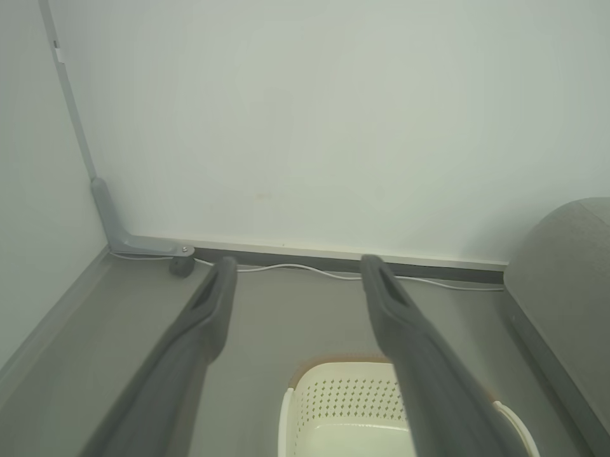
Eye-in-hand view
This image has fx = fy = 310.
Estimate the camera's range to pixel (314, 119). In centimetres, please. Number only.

66.7

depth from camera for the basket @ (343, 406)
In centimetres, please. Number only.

51.9

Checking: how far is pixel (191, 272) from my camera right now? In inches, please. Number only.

33.3

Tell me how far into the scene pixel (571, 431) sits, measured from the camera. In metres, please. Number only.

0.534

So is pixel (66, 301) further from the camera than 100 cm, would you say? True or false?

False

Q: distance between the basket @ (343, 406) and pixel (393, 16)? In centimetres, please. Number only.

69.6

